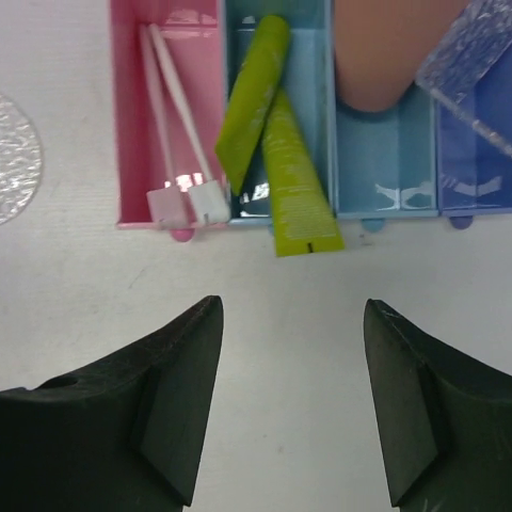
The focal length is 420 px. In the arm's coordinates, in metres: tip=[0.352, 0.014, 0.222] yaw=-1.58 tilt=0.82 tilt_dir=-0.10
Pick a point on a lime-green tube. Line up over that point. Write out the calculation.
Lime-green tube: pixel (260, 74)
Where the gripper would land: (269, 262)
Offset right in the image ≈ -0.009 m
Offset up in the image ≈ 0.139 m
Image right, in the arm's axes = (cos(yaw), sin(yaw)) = (cos(-1.58), sin(-1.58)) = (-0.009, -1.000)
Image up, in the arm's axes = (-sin(yaw), cos(yaw)) = (1.000, -0.009)
Move = offset right · image right + offset up · image up = -0.009 · (-0.009, -1.000) + 0.139 · (1.000, -0.009) = (0.139, 0.008) m
Target = tip + move = (0.352, 0.014) + (0.139, 0.008) = (0.491, 0.022) m
Length of the move = √(0.139² + 0.008²) = 0.139 m
Already lined up (within 0.02 m)? 0.139 ≥ 0.02, so no
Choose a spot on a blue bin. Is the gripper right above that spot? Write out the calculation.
Blue bin: pixel (483, 181)
Where the gripper would land: (269, 262)
Offset right in the image ≈ 0.187 m
Offset up in the image ≈ 0.073 m
Image right, in the arm's axes = (cos(yaw), sin(yaw)) = (cos(-1.58), sin(-1.58)) = (-0.009, -1.000)
Image up, in the arm's axes = (-sin(yaw), cos(yaw)) = (1.000, -0.009)
Move = offset right · image right + offset up · image up = 0.187 · (-0.009, -1.000) + 0.073 · (1.000, -0.009) = (0.071, -0.188) m
Target = tip + move = (0.352, 0.014) + (0.071, -0.188) = (0.423, -0.174) m
Length of the move = √(0.071² + (-0.188)²) = 0.201 m
Lined up (within 0.02 m)? 0.201 ≥ 0.02, so no
